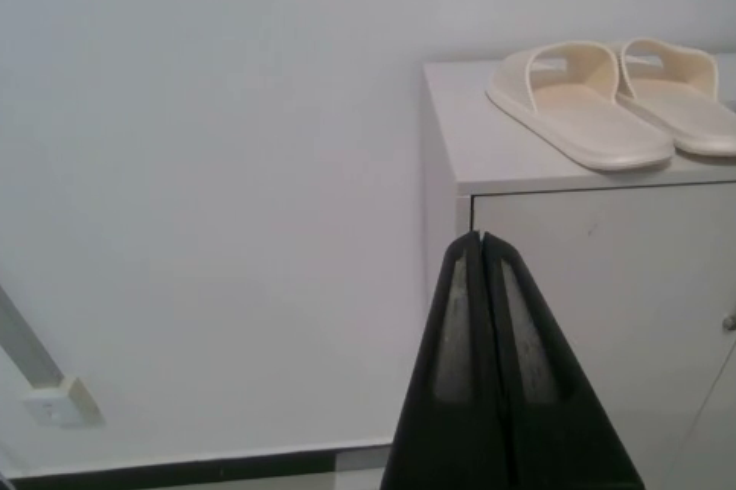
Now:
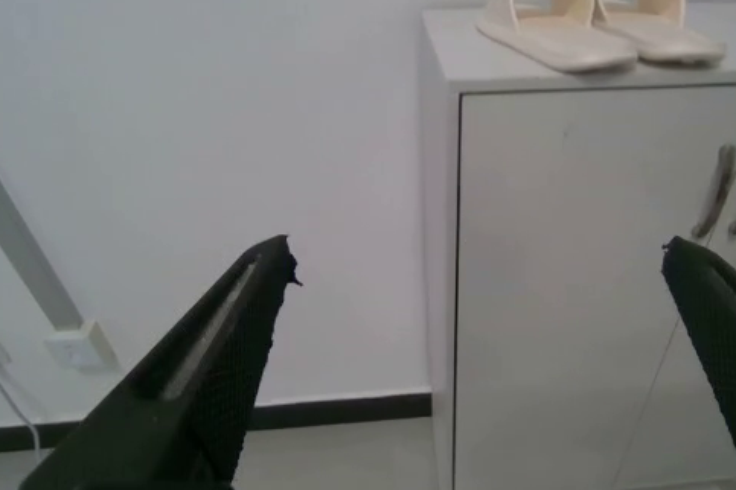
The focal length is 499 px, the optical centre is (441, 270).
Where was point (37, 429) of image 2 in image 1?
[12, 484]
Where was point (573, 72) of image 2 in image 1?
[602, 171]
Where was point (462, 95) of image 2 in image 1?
[474, 196]
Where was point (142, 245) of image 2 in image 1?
[125, 303]
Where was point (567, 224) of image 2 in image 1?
[588, 322]
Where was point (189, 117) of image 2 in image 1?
[174, 174]
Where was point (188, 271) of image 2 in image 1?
[174, 328]
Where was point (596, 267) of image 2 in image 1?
[617, 361]
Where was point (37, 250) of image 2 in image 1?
[11, 308]
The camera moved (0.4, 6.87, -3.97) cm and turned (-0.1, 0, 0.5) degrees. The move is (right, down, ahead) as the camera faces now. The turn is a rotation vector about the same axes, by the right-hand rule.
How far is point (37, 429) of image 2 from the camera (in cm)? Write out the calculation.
In image 1: (12, 484)
Lens distortion: too large to triangulate
Depth ≈ 74.3 cm
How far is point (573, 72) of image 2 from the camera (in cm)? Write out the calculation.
In image 1: (602, 171)
Lens distortion: small
Corrected for the turn = (602, 171) rotated by (0.1, 0, -0.5) degrees = (601, 169)
Parallax in y = 169 - 72 = 97 px
Pixels from centre = 169 - 270 = -101 px
Depth = (focal length × move down - pixels from centre × move ahead) / parallax = (499 × 6.87 - (-101) × (-3.97)) / 97 = (3428.13 - 400.97) / 97 = 3027.16 / 97 = 31.2 cm
